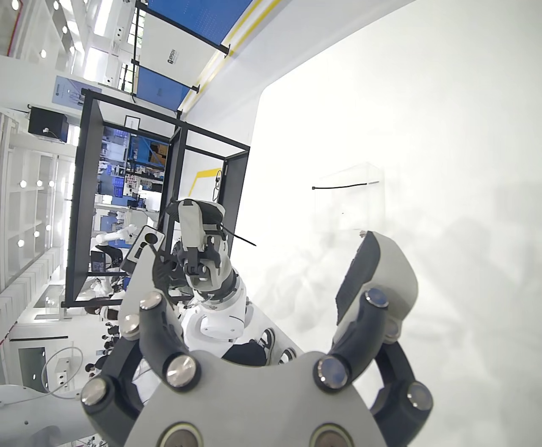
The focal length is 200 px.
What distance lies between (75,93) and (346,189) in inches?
207.85

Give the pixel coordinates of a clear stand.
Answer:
(373,198)

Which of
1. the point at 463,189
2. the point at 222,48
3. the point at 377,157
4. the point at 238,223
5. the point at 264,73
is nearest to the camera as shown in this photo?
the point at 463,189

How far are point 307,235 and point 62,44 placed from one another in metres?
5.436

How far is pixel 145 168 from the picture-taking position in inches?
156.26

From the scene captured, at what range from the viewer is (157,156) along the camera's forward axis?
3.999m

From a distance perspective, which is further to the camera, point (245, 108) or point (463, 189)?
point (245, 108)

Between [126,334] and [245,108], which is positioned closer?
[126,334]

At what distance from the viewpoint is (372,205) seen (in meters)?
0.307

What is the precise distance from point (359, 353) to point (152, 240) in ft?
0.990

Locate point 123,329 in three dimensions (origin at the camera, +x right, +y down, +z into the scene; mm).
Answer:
(-53, 40, 74)

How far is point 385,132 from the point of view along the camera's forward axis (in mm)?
299

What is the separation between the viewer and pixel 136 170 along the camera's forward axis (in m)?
3.927

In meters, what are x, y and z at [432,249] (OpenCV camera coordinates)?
(0.204, 0.034, 0.239)

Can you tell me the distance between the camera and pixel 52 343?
3232mm

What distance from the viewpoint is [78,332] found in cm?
344.9

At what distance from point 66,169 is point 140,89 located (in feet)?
7.609

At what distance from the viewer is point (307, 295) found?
39.3 cm
